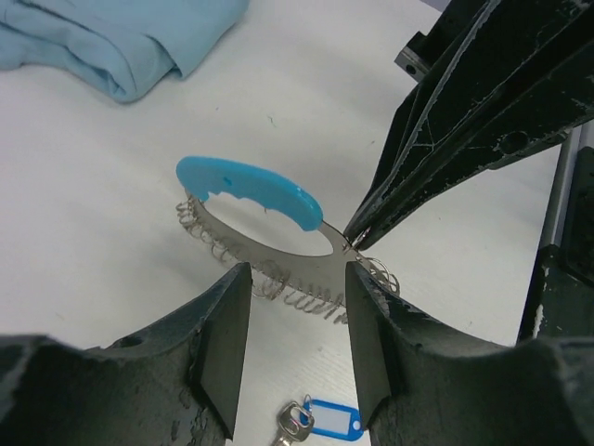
Suppose the image is cut down the middle and the two halves trade places. Would the part of the cloth seen at (121, 45) then sit in the right-hand half? Format: JSON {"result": "yes"}
Would nudging the camera leftward bring the cloth seen at (121, 45) closer to the middle of the view? Format: JSON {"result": "yes"}
